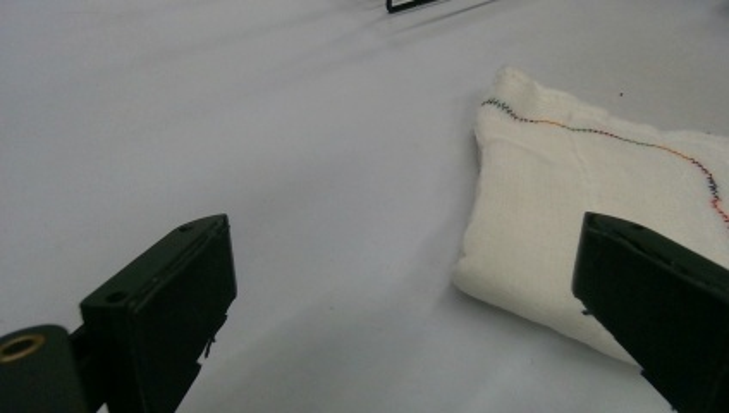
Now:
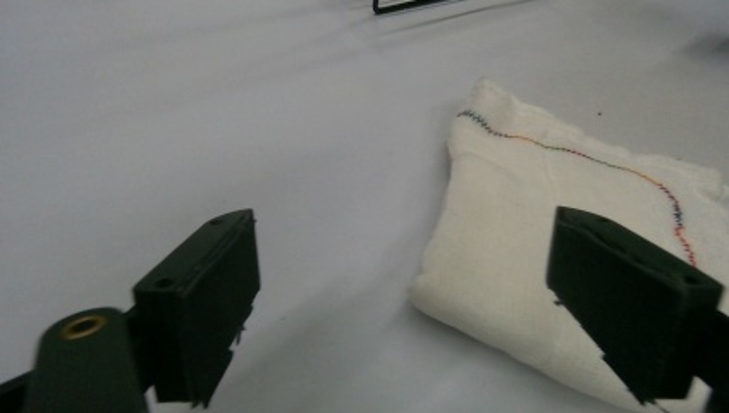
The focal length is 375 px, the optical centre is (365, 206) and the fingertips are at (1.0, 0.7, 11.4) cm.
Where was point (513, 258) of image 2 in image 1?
[552, 237]
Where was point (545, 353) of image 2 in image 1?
[594, 326]
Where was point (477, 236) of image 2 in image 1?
[514, 218]
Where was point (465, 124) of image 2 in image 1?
[490, 112]
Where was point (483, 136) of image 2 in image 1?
[510, 123]
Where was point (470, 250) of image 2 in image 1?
[509, 231]
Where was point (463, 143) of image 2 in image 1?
[490, 130]
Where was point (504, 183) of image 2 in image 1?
[535, 166]
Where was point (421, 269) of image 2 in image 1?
[463, 253]
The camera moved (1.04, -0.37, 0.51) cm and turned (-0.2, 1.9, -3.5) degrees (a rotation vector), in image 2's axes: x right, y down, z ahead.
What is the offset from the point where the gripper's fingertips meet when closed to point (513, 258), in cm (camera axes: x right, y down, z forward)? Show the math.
Same point in image 1: (552, 237)
Lens distortion: small
Corrected for the turn = (552, 237) rotated by (0.2, -1.9, 3.5) degrees = (535, 246)
Disparity in x = 535 - 513 = 22 px
Pixels from centre = 535 - 365 = 170 px
Depth = (focal length × move right - pixels from centre × move ahead) / disparity = (375 × 1.04 - 170 × 0.51) / 22 = (390 - 86.7) / 22 = 303.3 / 22 = 13.8 cm
Right of the camera = (x - centre x) × depth / focal length = (513 - 365) × 13.8 / 375 = 5.4 cm
Down from the camera = (y - centre y) × depth / focal length = (258 - 206) × 13.8 / 375 = 1.9 cm
Offset = (right, down, depth) - fingertips = (5.4, 1.9, 13.8) - (1.0, 0.7, 11.4) = (4.4, 1.2, 2.4) cm
Is that point where the fingertips would close? no
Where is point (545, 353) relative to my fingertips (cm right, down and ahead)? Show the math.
Same point in image 1: (594, 326)
Lens distortion: small
Corrected for the turn = (594, 326) rotated by (0.2, -1.9, 3.5) degrees = (570, 335)
Disparity in x = 570 - 545 = 25 px
Pixels from centre = 570 - 365 = 205 px
Depth = (focal length × move right - pixels from centre × move ahead) / disparity = (375 × 1.04 - 205 × 0.51) / 25 = (390 - 104.55) / 25 = 285.45 / 25 = 11.4 cm
Right of the camera = (x - centre x) × depth / focal length = (545 - 365) × 11.4 / 375 = 5.5 cm
Down from the camera = (y - centre y) × depth / focal length = (353 - 206) × 11.4 / 375 = 4.5 cm
Offset = (right, down, depth) - fingertips = (5.5, 4.5, 11.4) - (1.0, 0.7, 11.4) = (4.5, 3.8, 0.0) cm
Is that point where the fingertips would close? no
